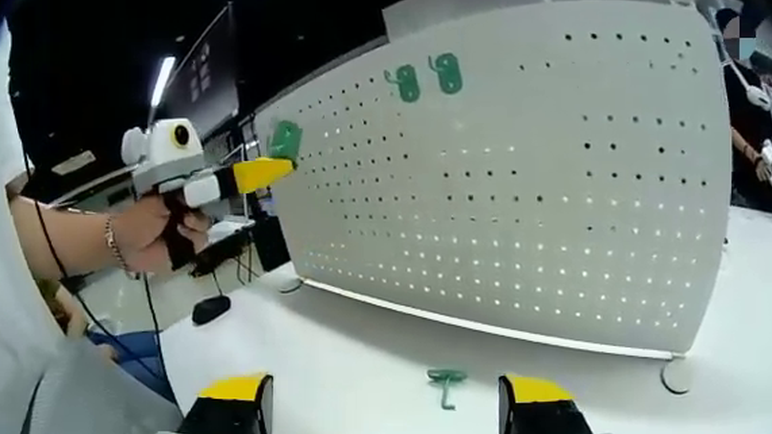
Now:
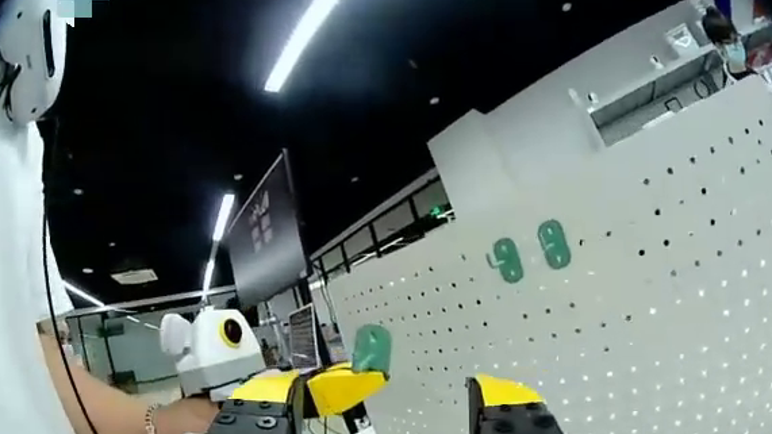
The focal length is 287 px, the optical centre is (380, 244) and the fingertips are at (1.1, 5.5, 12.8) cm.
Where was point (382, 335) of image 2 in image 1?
[295, 130]
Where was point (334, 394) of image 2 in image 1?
[251, 173]
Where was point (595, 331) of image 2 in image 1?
[480, 154]
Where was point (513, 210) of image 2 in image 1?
[416, 43]
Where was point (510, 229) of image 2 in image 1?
[412, 58]
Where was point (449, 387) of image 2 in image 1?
[353, 202]
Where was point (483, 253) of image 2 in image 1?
[387, 77]
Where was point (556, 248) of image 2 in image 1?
[450, 76]
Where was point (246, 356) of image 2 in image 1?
[192, 155]
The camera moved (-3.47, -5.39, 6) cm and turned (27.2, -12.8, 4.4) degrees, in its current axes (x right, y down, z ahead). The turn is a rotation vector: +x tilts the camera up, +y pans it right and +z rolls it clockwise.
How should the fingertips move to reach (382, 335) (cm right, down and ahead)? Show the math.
Match in image 1: (295, 130)
Lens distortion: too large to triangulate
Estimated depth ~ 18.4 cm
Right of the camera ~ 0.2 cm
Down from the camera ~ 6.1 cm
Offset = (right, down, depth) - fingertips = (0.2, 6.1, 18.4) - (1.1, 5.5, 12.8) = (-0.9, 0.6, 5.6) cm
Between the fingers? no
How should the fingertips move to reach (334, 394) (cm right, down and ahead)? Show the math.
Match in image 1: (251, 173)
Lens distortion: too large to triangulate
Estimated depth ~ 16.3 cm
Right of the camera ~ -2.9 cm
Down from the camera ~ 9.5 cm
Offset = (right, down, depth) - fingertips = (-2.9, 9.5, 16.3) - (1.1, 5.5, 12.8) = (-4.0, 4.0, 3.5) cm
Between the fingers? no
